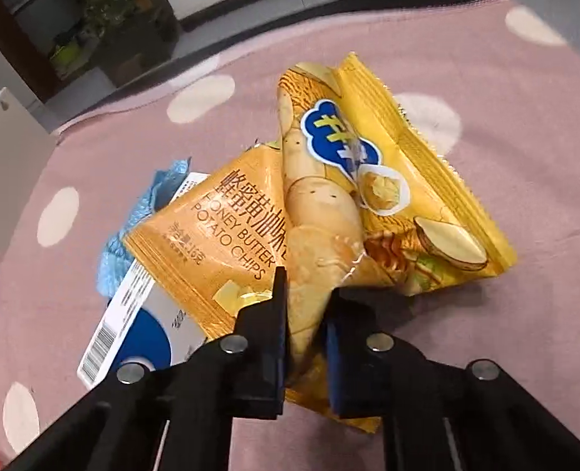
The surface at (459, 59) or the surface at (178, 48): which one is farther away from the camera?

surface at (178, 48)

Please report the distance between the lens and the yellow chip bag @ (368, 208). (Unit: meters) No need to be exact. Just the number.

0.12

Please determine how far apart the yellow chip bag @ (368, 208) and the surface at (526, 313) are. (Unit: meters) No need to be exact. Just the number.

0.09

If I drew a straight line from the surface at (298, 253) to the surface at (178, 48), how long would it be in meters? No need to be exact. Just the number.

1.71

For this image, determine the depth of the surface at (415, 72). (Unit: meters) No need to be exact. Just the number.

0.22

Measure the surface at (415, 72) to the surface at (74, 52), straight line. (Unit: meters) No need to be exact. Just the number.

3.30

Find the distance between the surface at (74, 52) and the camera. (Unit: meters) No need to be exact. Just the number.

2.33

